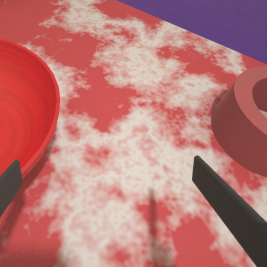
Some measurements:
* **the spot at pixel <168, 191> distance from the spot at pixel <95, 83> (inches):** 6.0
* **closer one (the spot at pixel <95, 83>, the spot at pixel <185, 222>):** spot at pixel <185, 222>
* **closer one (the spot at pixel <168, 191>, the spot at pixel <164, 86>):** spot at pixel <168, 191>
